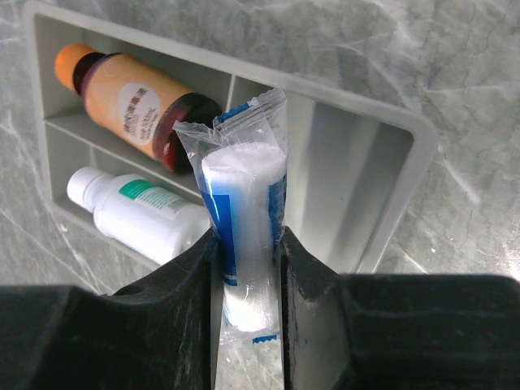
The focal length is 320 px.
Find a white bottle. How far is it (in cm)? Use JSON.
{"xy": [138, 213], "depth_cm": 19.1}
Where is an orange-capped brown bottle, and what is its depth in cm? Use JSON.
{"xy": [131, 99], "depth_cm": 16.0}
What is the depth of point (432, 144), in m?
0.116
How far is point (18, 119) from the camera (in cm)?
28.7
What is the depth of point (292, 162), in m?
0.181
